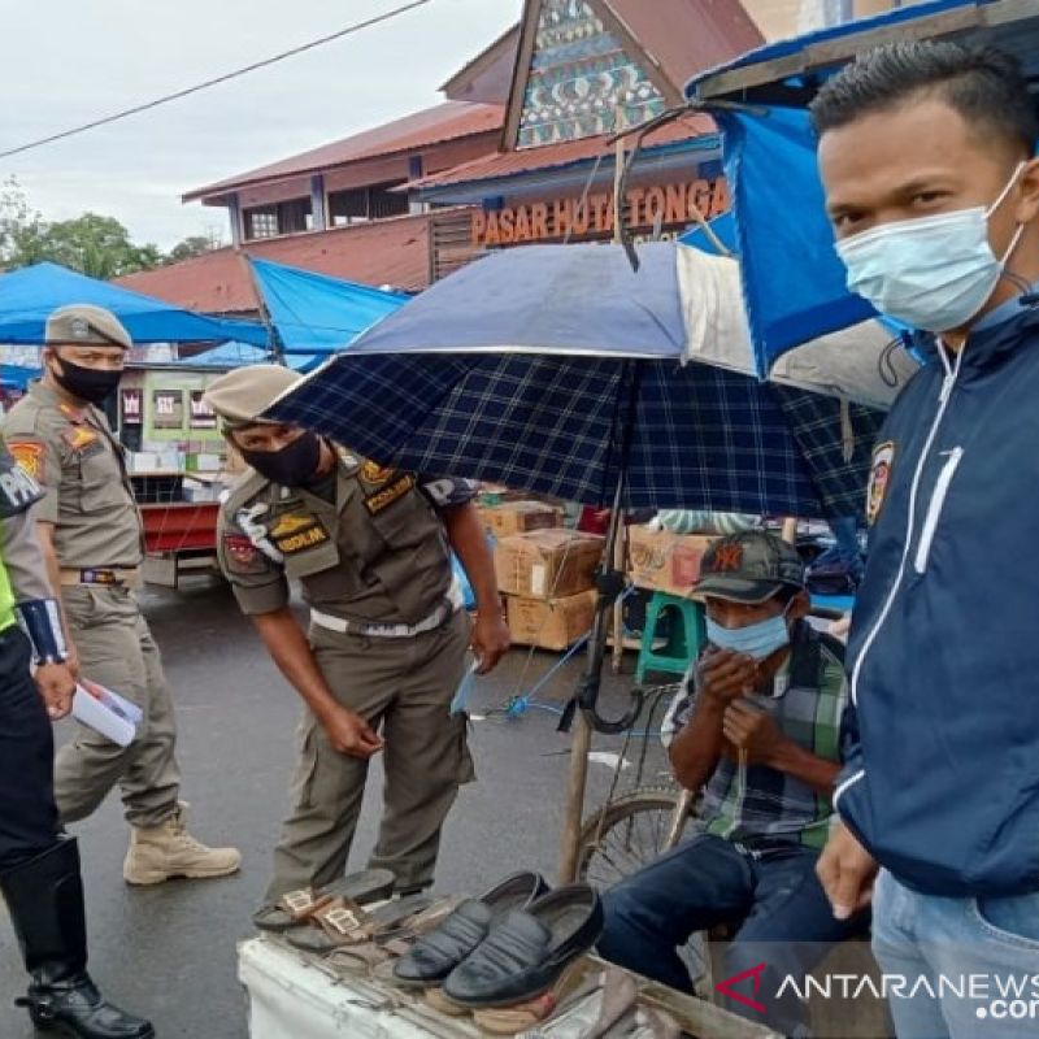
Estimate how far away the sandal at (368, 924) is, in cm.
243.9
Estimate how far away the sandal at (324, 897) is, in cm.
250.8
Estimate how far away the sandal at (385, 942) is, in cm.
236.1
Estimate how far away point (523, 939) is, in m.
2.123
